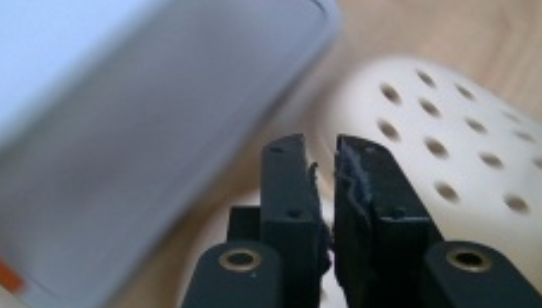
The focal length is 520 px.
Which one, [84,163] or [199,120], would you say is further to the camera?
[199,120]

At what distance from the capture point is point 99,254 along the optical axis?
0.242 m

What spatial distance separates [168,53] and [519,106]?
0.730 ft

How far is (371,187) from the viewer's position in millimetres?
84

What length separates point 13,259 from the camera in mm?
235

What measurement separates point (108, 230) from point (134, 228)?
12mm

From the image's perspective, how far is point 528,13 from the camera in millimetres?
372

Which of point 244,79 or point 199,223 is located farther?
point 244,79

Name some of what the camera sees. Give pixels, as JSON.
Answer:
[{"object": "shelf", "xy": [5, 8]}]

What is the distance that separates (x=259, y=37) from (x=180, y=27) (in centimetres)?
4.7

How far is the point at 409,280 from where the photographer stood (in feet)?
0.256

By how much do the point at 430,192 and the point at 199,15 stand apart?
174 mm

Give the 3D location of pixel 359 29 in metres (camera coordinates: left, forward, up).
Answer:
(-0.057, 0.339, 0.080)

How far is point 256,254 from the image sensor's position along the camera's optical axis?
0.232ft

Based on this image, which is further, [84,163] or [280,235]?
[84,163]

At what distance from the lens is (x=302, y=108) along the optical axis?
0.301 meters

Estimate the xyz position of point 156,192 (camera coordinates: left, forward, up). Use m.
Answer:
(0.058, 0.261, -0.019)

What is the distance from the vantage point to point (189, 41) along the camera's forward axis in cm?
30.3
